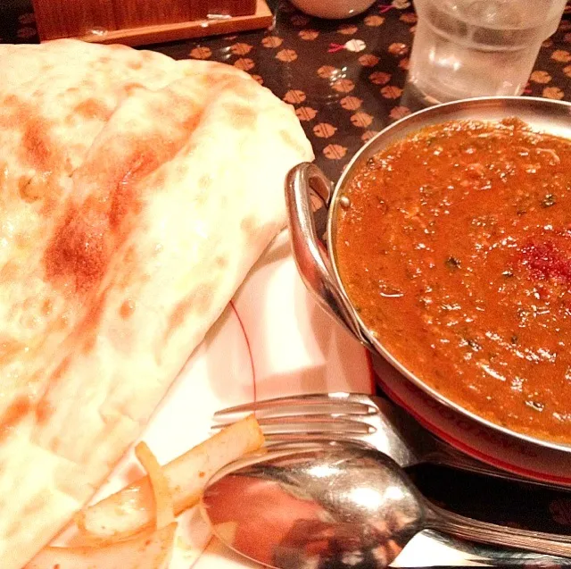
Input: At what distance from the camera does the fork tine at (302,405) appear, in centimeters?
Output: 27.4 centimeters
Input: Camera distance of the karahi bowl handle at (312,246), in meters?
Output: 0.259 meters
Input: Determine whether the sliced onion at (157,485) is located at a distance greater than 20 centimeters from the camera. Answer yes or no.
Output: yes
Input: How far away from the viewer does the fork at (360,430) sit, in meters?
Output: 0.273 meters
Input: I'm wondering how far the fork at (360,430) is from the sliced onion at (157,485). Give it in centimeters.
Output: 6.3 centimeters
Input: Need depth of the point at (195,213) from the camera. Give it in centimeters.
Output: 28.9 centimeters
